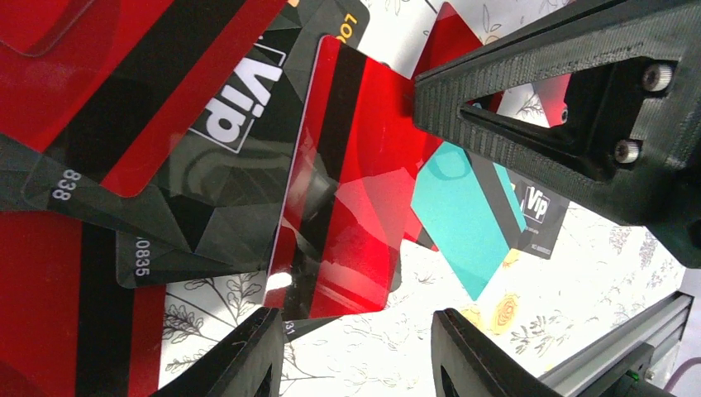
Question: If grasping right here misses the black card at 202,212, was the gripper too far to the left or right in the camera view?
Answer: right

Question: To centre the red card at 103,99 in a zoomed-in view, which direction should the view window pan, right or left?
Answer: left

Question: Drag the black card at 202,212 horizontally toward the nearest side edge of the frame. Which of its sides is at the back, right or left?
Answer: right

